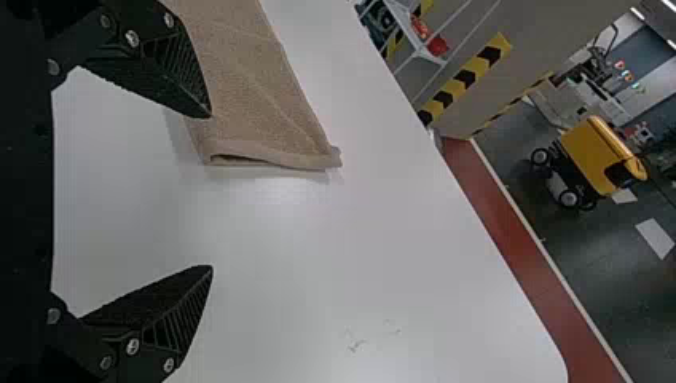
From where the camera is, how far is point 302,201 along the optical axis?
34.3 centimetres

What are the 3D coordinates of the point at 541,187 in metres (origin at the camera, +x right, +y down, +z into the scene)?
(2.122, -0.027, 3.686)

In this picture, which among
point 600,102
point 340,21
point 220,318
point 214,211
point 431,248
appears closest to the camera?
point 220,318

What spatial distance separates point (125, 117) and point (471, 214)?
463mm

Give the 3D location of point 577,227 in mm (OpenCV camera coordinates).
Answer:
(2468, 393, 3609)

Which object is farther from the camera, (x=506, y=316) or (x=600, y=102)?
(x=600, y=102)

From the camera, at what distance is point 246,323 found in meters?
0.25

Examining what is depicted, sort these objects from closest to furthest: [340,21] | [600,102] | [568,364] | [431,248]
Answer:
[431,248] → [340,21] → [568,364] → [600,102]

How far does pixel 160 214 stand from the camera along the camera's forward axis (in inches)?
9.97

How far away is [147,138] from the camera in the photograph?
0.28 metres

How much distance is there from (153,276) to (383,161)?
0.32 meters

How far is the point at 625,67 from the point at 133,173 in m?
9.93

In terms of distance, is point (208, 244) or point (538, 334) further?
point (538, 334)

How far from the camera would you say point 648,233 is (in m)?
5.26

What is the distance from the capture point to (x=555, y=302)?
2.40 metres

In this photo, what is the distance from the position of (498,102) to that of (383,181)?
2582mm

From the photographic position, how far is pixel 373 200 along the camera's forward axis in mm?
411

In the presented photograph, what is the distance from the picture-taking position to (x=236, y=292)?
0.25 metres

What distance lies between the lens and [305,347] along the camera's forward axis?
10.29 inches

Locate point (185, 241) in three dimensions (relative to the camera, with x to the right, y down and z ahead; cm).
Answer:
(-11.5, 3.8, 25.3)

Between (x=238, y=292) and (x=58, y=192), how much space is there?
0.444 feet

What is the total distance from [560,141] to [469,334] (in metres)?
4.03

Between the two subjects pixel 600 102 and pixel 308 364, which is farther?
pixel 600 102
